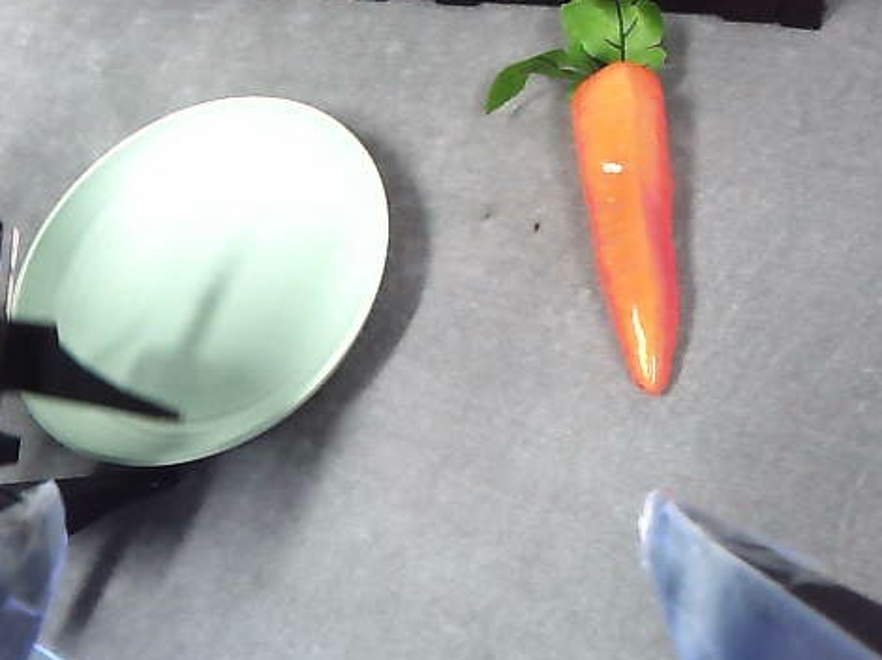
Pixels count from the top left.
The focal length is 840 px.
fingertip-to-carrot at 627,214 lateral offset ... Right by 10 cm.
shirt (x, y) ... Not in frame.
